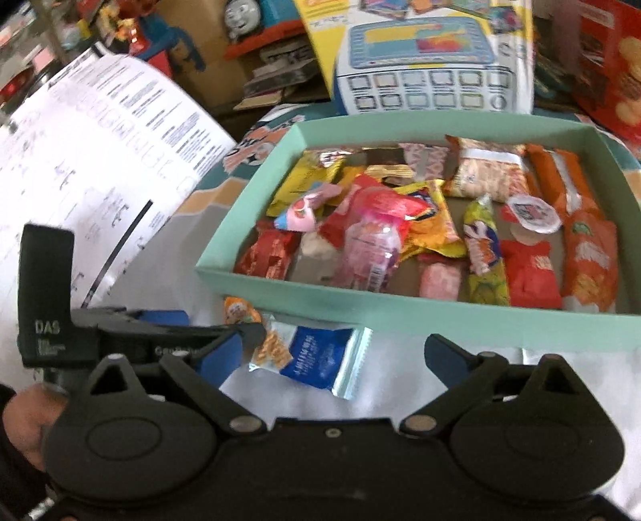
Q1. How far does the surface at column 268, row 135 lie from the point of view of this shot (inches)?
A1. Relative to the camera, the surface at column 268, row 135 sits at a depth of 18.9 inches.

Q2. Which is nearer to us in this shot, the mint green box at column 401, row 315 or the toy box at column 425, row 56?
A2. Measured from the camera, the closer of the mint green box at column 401, row 315 and the toy box at column 425, row 56 is the mint green box.

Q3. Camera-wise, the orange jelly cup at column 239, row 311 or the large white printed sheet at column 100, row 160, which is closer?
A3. Looking at the orange jelly cup at column 239, row 311 and the large white printed sheet at column 100, row 160, the camera sits closer to the orange jelly cup.

